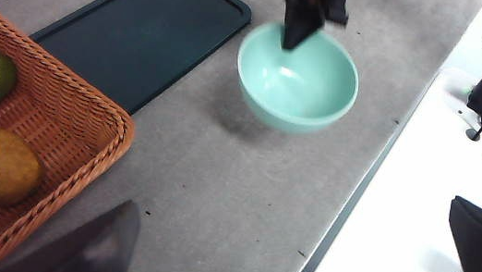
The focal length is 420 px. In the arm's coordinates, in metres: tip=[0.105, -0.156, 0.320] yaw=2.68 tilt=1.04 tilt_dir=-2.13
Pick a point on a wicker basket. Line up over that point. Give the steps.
Wicker basket: pixel (78, 137)
Spot straight below the gripper: below the picture
Offset right in the picture: about -0.188 m
Offset up in the picture: about 0.199 m
Picture right, in the arm's axes = (cos(yaw), sin(yaw)) = (cos(2.68), sin(2.68)) = (-0.895, 0.445)
Picture up, in the arm's axes = (-sin(yaw), cos(yaw)) = (-0.445, -0.895)
Move = offset right * picture right + offset up * picture up = -0.188 * (-0.895, 0.445) + 0.199 * (-0.445, -0.895) = (0.080, -0.262) m
Goal = tip + move = (0.105, -0.156) + (0.080, -0.262) = (0.185, -0.418) m
Distance to move = sqrt(0.080^2 + (-0.262)^2) = 0.274 m
Lined up to begin with (within 0.02 m)? 0.274 >= 0.02, so no
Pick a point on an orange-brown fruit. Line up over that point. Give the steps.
Orange-brown fruit: pixel (12, 165)
Spot straight below the gripper: below the picture
Offset right in the picture: about -0.213 m
Offset up in the picture: about 0.137 m
Picture right, in the arm's axes = (cos(yaw), sin(yaw)) = (cos(2.68), sin(2.68)) = (-0.895, 0.445)
Picture up, in the arm's axes = (-sin(yaw), cos(yaw)) = (-0.445, -0.895)
Move = offset right * picture right + offset up * picture up = -0.213 * (-0.895, 0.445) + 0.137 * (-0.445, -0.895) = (0.130, -0.217) m
Goal = tip + move = (0.105, -0.156) + (0.130, -0.217) = (0.235, -0.373) m
Distance to move = sqrt(0.130^2 + (-0.217)^2) = 0.253 m
Lined up to begin with (within 0.02 m)? 0.253 >= 0.02, so no
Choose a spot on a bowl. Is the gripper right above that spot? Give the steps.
Bowl: pixel (298, 80)
Spot straight below the gripper: below the picture
Offset right in the picture: about 0.041 m
Offset up in the picture: about 0.287 m
Picture right, in the arm's axes = (cos(yaw), sin(yaw)) = (cos(2.68), sin(2.68)) = (-0.895, 0.445)
Picture up, in the arm's axes = (-sin(yaw), cos(yaw)) = (-0.445, -0.895)
Move = offset right * picture right + offset up * picture up = 0.041 * (-0.895, 0.445) + 0.287 * (-0.445, -0.895) = (-0.164, -0.239) m
Goal = tip + move = (0.105, -0.156) + (-0.164, -0.239) = (-0.059, -0.395) m
Distance to move = sqrt((-0.164)^2 + (-0.239)^2) = 0.290 m
Lined up (within 0.02 m)? 0.290 >= 0.02, so no
